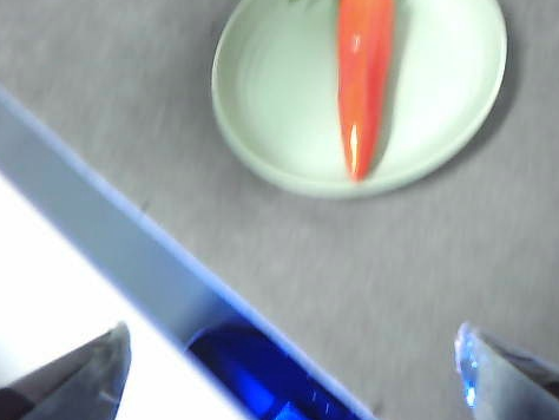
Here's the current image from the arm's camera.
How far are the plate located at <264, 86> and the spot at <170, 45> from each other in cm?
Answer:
9.4 centimeters
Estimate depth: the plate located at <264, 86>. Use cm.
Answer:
40.3 centimeters
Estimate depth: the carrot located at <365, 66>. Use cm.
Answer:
34.8 centimeters
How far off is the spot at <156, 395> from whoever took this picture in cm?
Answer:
33.9 centimeters
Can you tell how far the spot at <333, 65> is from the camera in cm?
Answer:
39.2 centimeters
